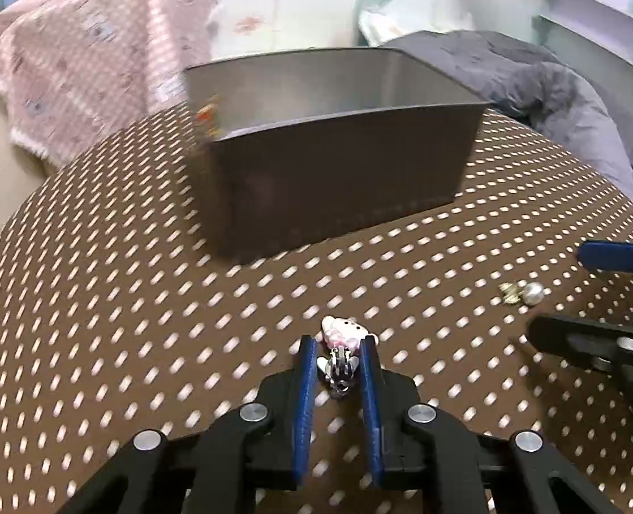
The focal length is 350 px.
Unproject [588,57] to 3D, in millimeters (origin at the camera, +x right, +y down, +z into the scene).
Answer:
(1407, -1071, 1190)

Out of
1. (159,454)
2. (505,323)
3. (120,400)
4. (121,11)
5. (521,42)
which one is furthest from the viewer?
(521,42)

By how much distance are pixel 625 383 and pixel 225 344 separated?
0.147 metres

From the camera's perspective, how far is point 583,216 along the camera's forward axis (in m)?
0.203

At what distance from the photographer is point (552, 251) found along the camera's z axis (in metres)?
0.175

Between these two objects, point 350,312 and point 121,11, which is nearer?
point 350,312

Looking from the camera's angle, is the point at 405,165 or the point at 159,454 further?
the point at 405,165

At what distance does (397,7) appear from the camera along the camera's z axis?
1286 millimetres

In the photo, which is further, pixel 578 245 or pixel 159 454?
pixel 578 245

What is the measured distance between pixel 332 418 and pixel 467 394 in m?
0.053

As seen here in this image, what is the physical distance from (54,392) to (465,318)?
18.2 cm

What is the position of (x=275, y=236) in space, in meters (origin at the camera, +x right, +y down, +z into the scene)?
(-0.018, -0.009, 0.153)

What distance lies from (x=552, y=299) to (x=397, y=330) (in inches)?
3.59

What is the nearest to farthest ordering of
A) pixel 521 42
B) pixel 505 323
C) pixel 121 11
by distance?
1. pixel 505 323
2. pixel 121 11
3. pixel 521 42

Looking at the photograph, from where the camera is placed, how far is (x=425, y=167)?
161mm

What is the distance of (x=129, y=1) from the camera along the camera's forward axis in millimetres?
542

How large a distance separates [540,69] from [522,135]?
2.775 feet

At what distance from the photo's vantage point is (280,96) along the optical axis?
0.196m

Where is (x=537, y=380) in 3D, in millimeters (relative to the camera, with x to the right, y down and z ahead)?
(95, 53, 122)

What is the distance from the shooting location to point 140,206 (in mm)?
181

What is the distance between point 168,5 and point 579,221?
1.012 metres

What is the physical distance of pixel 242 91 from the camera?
18.3 cm

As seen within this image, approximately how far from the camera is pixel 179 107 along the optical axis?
26.7cm
